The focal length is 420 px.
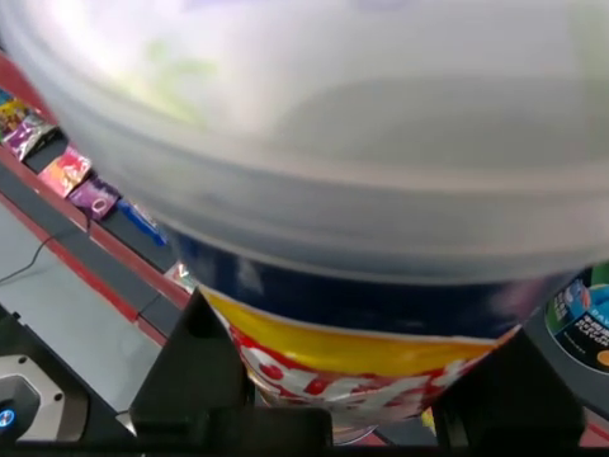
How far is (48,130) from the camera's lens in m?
0.95

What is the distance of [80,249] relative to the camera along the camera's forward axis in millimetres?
1271

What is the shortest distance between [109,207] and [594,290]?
0.84m

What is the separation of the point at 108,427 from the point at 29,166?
0.77 meters

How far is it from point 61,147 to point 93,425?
0.79 m

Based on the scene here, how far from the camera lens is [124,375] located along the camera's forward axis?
1131mm

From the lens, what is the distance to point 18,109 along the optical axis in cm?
100.7

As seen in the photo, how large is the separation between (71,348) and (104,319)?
114mm

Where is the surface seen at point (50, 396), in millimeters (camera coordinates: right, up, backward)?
(-238, -157, -386)

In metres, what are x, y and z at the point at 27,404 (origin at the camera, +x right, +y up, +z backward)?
(-0.260, -0.165, -0.387)

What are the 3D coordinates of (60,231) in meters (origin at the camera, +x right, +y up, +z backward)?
(-0.775, -0.010, -1.312)

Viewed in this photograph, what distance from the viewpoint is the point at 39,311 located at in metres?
1.24

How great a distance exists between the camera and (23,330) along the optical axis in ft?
1.42

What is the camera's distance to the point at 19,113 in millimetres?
1004

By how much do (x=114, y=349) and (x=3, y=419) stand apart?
841 millimetres

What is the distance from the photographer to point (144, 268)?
0.79m

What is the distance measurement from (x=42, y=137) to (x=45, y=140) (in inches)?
0.44

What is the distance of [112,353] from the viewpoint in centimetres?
116.3
